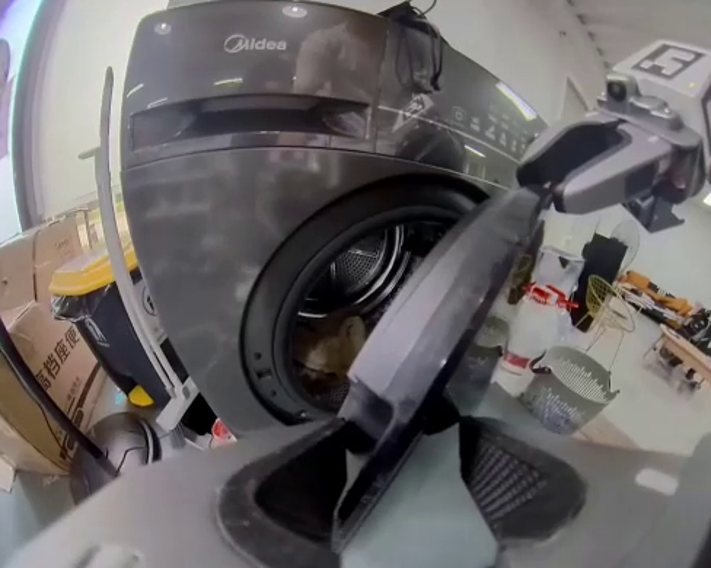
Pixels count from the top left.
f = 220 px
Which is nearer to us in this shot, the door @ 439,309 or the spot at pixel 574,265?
The door @ 439,309.
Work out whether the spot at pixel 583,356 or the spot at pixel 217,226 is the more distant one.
The spot at pixel 583,356.
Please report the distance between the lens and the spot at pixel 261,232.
182mm.
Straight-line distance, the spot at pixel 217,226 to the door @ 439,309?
176mm.
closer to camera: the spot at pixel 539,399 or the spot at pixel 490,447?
The spot at pixel 490,447.
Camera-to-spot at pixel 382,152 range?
181mm.
